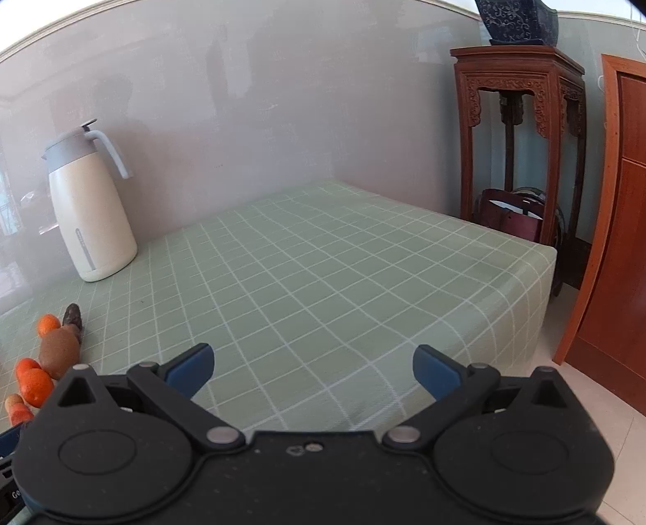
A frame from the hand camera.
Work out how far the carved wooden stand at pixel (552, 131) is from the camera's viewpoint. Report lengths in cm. About 49.6 centimetres
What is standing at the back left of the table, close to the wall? It is a cream-coloured pitcher with a grey top and handle.
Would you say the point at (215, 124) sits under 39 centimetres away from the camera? No
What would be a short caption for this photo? Gripper facing a checked tablecloth
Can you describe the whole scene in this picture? A black gripper with blue pads faces a table covered in a green cloth with white grid lines. A pitcher stands on the table, with some rounded orange and brown items near the left edge. Behind it are a shiny grey wall, a carved wooden stand holding a dark pot, and a reddish-brown wooden door or panel.
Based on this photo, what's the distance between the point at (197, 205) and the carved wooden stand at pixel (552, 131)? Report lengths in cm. About 80.4 centimetres
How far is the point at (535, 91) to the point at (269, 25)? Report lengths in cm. About 61.6 centimetres
